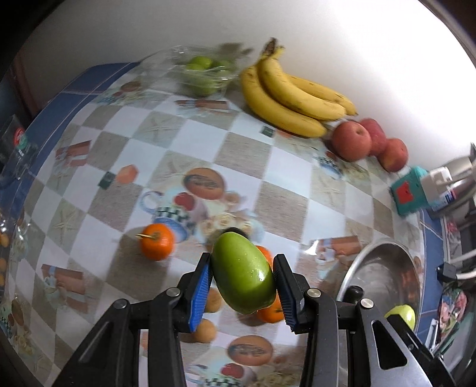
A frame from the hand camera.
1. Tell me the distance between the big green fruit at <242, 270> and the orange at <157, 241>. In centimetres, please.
around 9.7 centimetres
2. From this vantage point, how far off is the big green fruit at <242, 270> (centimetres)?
around 9.4 centimetres
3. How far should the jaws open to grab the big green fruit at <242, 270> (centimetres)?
around 3.2 centimetres
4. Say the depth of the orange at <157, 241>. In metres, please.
around 0.154 metres
